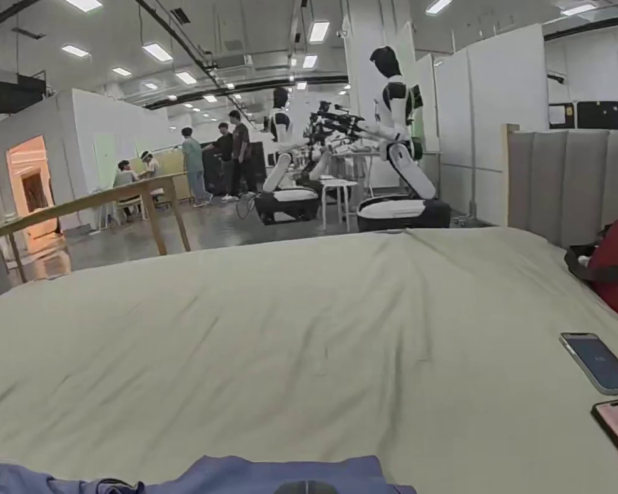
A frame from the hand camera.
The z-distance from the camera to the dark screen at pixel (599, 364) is 14.1 in.
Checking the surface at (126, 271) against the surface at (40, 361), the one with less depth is the surface at (40, 361).
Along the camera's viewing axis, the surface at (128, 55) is 274.8 in out.
